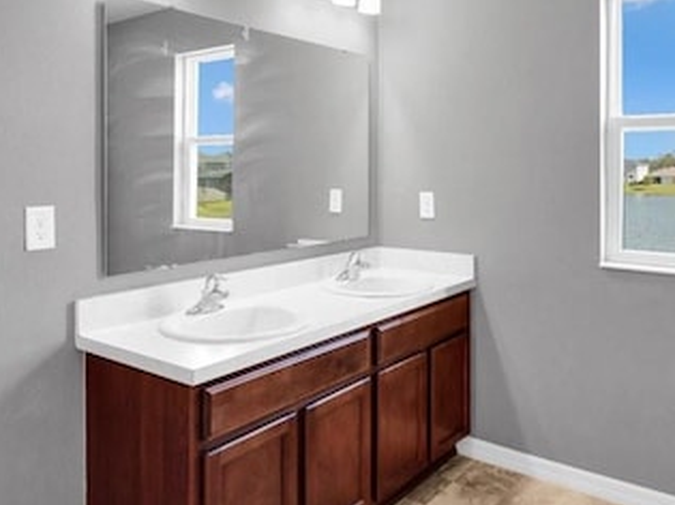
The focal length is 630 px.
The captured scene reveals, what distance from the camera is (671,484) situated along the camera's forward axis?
2483 millimetres

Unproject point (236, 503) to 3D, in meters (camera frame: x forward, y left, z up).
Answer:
(1.90, 0.27, -0.70)

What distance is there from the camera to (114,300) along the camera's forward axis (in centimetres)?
210

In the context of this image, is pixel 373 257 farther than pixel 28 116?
Yes

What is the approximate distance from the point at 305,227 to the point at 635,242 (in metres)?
1.40

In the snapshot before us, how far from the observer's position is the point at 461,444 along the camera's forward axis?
10.0 ft

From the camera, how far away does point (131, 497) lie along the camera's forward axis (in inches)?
76.5

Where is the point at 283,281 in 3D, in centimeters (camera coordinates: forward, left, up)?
(270, 22, -11)

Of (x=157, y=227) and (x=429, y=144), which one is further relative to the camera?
(x=429, y=144)

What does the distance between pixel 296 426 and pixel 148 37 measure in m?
1.37

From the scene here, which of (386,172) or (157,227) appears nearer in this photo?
(157,227)

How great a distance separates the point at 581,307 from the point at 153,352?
1723 millimetres

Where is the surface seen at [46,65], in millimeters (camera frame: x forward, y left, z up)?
(1887, 860, 563)

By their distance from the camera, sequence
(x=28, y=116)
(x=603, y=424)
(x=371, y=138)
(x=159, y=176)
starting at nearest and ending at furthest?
(x=28, y=116) < (x=159, y=176) < (x=603, y=424) < (x=371, y=138)

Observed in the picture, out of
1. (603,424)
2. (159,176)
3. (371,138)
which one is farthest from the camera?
(371,138)

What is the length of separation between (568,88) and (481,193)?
0.61 meters

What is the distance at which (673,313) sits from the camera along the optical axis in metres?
2.40

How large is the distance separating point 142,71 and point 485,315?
1.80 m

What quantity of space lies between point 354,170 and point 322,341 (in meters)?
1.15

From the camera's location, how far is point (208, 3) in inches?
89.6

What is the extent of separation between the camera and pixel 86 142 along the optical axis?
2003mm

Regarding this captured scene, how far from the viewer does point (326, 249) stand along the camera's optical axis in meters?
2.93

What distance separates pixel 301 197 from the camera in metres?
2.75
